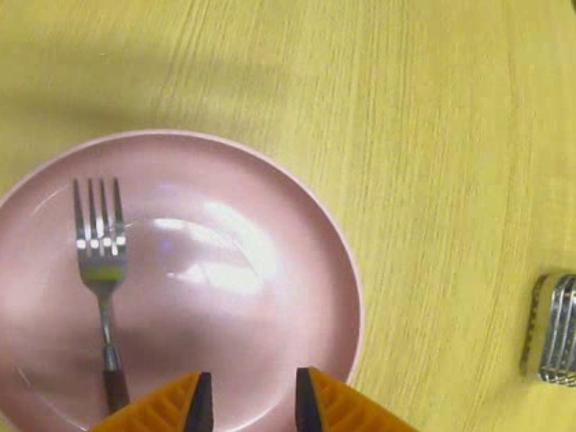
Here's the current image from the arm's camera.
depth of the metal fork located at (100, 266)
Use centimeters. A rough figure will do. 21 centimeters or so.
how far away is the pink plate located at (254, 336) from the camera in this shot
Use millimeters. Looks like 234 millimeters.
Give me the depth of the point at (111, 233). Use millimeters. Close to 212 millimeters.
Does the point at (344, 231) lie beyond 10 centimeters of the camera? yes
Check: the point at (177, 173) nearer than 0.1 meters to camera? no
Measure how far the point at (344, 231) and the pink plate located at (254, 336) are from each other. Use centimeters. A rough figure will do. About 9 centimeters.
